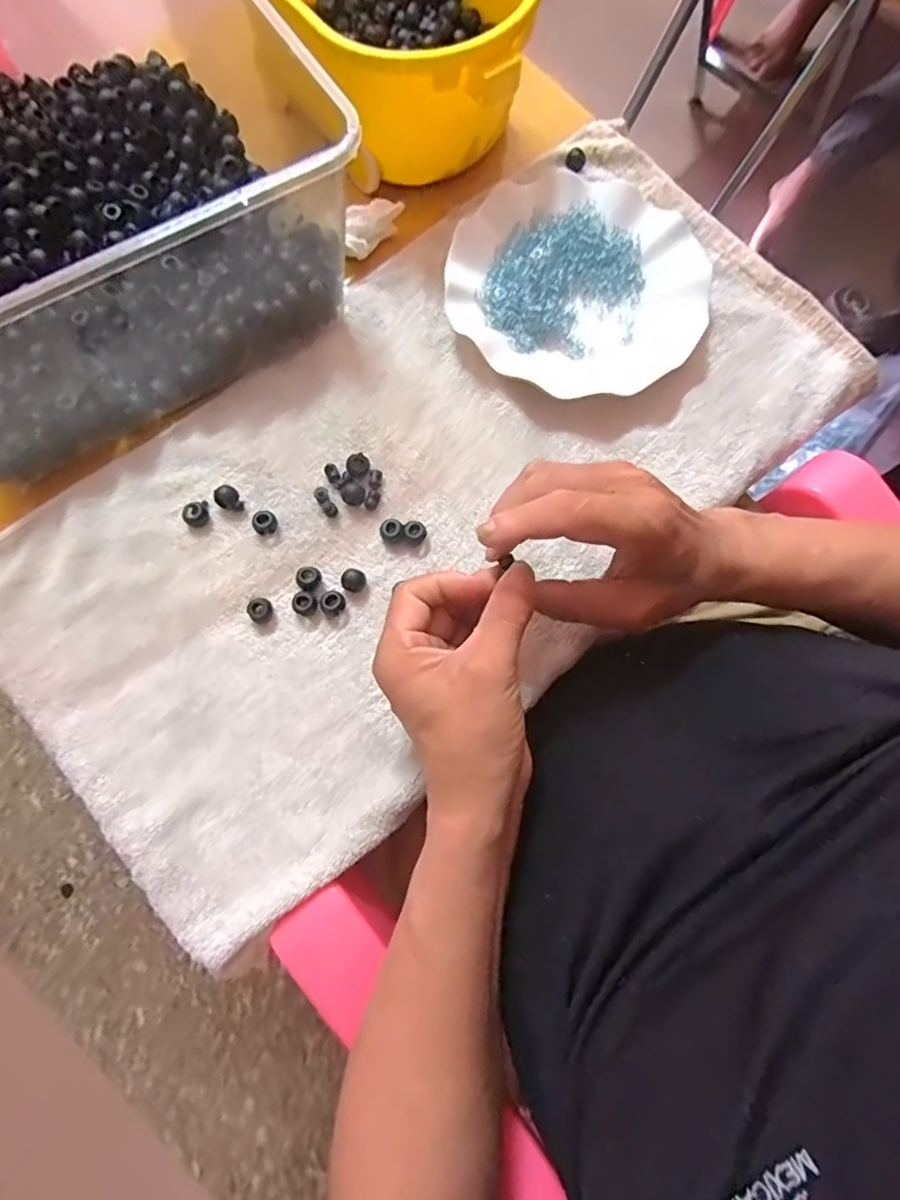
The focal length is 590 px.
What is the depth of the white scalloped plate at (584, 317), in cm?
42.5
